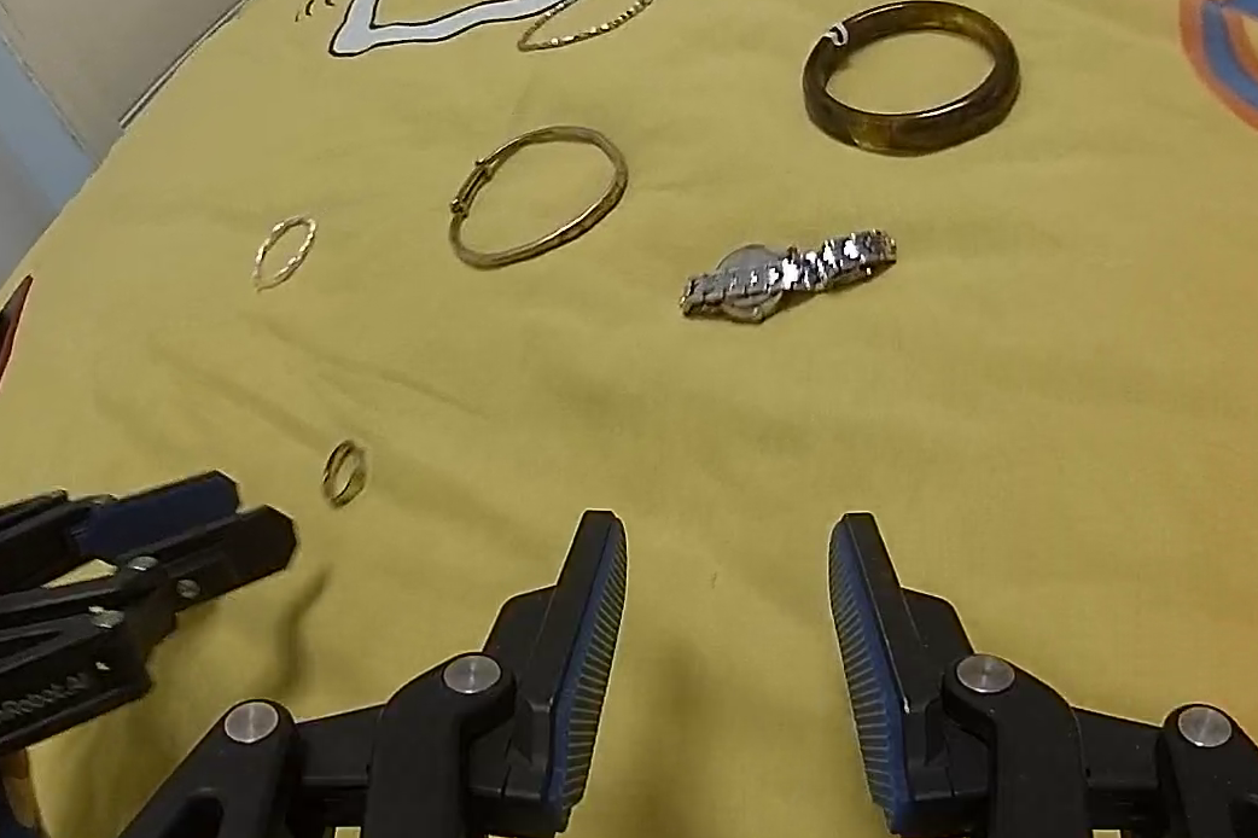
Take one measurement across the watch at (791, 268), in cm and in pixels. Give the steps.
Physical size ≈ 6.1 cm
Endpoints: (682, 311), (886, 232)
Size in pixels = √((886 - 682)² + (311 - 232)²) = 219 px
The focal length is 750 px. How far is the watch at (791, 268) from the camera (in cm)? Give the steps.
Depth = focal length × physical size / size in pixels = 750 × 6.1 / 219 = 20.9 cm
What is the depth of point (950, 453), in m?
0.163
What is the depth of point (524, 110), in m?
0.294
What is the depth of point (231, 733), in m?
0.061
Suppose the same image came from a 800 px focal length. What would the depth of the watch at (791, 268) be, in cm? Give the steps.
Depth = focal length × physical size / size in pixels = 800 × 6.1 / 219 = 22.3 cm
